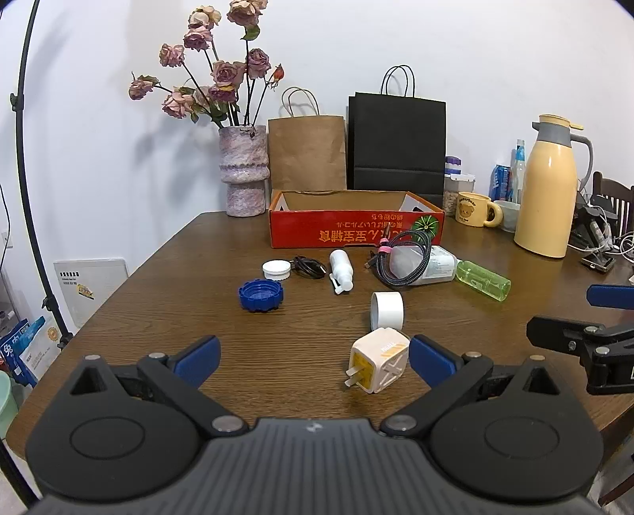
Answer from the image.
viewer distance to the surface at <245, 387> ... 23.9 cm.
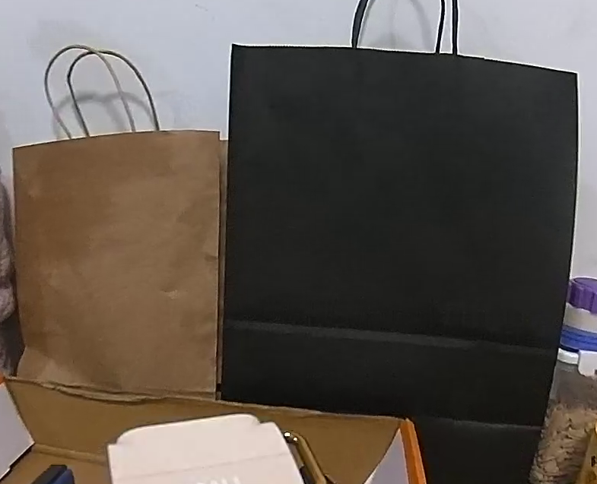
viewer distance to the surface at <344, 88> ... 38.9 cm.
